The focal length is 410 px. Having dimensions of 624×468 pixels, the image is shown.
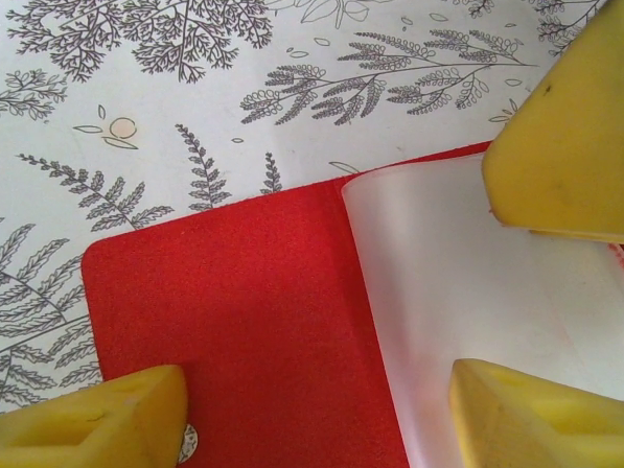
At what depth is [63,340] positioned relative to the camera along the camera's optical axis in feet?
0.325

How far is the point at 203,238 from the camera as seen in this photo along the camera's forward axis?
0.360ft

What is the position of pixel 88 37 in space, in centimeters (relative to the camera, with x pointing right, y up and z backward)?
(-7.1, 6.3, -12.8)

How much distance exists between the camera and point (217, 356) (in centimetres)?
10.1

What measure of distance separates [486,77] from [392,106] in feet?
0.130

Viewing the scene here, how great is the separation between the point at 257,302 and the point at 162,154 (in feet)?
0.172

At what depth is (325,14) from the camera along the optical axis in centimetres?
14.5

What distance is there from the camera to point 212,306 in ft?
0.341

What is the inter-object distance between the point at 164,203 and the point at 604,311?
0.129 metres

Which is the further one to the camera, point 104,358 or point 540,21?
point 540,21

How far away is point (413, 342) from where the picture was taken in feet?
0.344

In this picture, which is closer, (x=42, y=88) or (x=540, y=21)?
(x=42, y=88)

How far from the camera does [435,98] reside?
0.457 feet

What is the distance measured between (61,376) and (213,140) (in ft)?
0.243

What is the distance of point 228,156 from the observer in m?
0.121

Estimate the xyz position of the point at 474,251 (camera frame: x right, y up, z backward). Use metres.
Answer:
(0.045, -0.005, -0.114)

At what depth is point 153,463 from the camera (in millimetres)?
77

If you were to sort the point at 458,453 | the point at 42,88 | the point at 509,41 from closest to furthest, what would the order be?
1. the point at 458,453
2. the point at 42,88
3. the point at 509,41

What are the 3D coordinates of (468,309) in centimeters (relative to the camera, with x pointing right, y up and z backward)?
(4.2, -2.0, -10.9)

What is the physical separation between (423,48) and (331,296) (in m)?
0.098

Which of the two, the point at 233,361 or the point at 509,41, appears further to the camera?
the point at 509,41

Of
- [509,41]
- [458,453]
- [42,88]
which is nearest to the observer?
[458,453]
